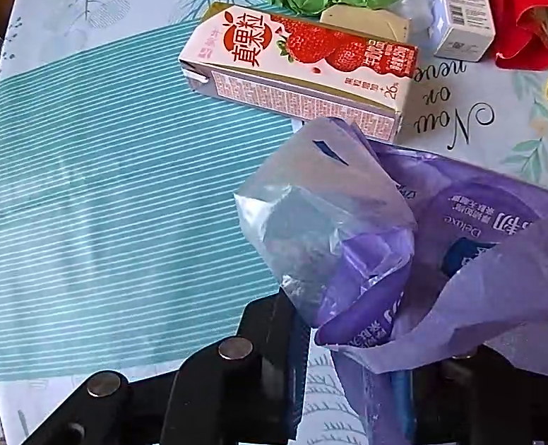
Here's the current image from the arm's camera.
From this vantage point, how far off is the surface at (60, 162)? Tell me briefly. Roughly 0.271 m from the viewpoint.
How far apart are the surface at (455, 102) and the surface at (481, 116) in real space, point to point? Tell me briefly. Roughly 0.020 m in a straight line.
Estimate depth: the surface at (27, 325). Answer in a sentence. The camera is 0.243 m from the surface at (27, 325).
